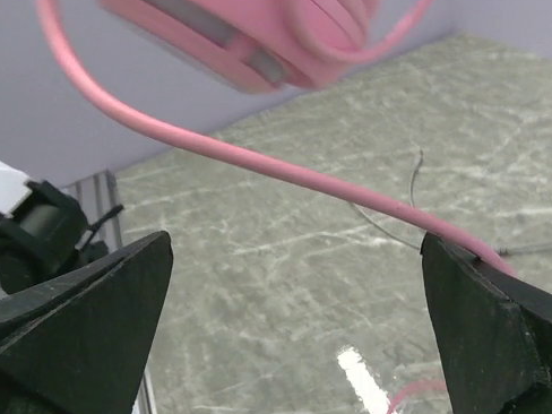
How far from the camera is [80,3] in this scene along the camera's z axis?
24.36 inches

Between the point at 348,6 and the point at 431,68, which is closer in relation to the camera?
the point at 348,6

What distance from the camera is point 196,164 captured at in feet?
2.323

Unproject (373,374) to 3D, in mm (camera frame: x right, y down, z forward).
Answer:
(82, 140, 370)

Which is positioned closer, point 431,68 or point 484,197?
point 484,197

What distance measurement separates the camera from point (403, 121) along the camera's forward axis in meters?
0.650

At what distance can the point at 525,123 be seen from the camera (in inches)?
22.40

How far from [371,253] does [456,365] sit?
1.188 feet

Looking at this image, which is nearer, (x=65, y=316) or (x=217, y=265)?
(x=65, y=316)

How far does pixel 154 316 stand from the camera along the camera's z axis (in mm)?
139

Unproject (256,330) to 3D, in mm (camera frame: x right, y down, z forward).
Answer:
(-18, 119, 436)

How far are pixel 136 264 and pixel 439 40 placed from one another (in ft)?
2.851

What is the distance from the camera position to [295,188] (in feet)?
1.947

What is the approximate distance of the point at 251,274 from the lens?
496 mm

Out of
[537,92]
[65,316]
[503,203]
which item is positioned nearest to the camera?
[65,316]

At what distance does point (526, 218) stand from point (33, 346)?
478mm

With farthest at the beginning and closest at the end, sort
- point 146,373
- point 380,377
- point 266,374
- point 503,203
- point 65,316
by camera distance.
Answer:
point 503,203
point 146,373
point 266,374
point 380,377
point 65,316

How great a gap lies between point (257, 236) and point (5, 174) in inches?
10.34

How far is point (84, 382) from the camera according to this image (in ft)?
0.325

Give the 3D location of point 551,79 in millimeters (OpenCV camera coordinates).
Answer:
(418, -193, 635)

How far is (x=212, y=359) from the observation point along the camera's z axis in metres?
0.426

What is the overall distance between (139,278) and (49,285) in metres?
0.027

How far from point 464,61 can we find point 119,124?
59.3 centimetres
